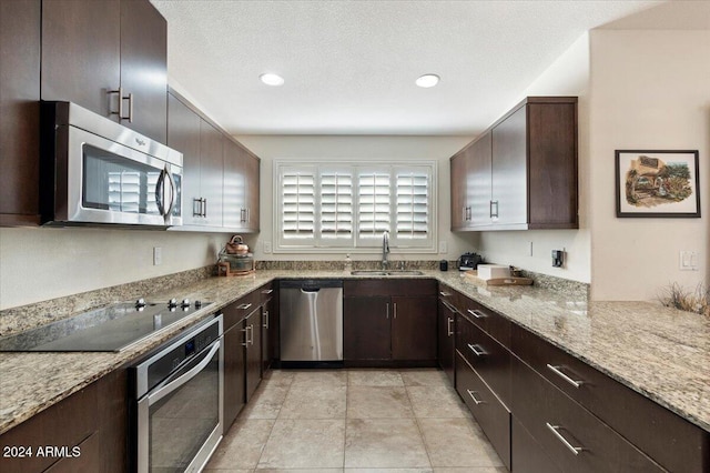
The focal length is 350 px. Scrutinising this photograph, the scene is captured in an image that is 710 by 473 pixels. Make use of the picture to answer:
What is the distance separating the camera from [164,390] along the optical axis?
1364 mm

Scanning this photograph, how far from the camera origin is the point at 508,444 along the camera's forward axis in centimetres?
178

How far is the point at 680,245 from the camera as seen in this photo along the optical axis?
2.02 m

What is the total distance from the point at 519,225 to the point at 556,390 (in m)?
1.18

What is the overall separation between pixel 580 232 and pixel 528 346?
0.97 metres

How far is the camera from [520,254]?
295 centimetres

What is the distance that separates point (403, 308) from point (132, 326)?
2.35 meters

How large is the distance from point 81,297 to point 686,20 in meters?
3.56

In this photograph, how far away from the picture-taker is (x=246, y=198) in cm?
352

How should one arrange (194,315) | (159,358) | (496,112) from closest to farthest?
(159,358) → (194,315) → (496,112)

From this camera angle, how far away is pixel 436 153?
4039 millimetres

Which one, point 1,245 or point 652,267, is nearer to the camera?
point 1,245

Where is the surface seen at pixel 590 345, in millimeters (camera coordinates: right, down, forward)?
(835, 387, 1245)

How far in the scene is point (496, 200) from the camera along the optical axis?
8.80 ft

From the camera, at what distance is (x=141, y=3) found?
5.37ft

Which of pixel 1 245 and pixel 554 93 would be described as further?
pixel 554 93

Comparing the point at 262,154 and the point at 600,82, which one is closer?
the point at 600,82

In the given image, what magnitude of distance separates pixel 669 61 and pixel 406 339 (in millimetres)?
2738

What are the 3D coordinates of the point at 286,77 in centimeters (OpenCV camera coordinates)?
(-50, -117, 258)

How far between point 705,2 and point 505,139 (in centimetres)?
112

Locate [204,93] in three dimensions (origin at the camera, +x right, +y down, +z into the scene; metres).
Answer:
(-1.23, -1.17, 2.88)

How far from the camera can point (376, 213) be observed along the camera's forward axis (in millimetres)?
3965

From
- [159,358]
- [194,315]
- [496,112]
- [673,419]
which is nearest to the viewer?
[673,419]
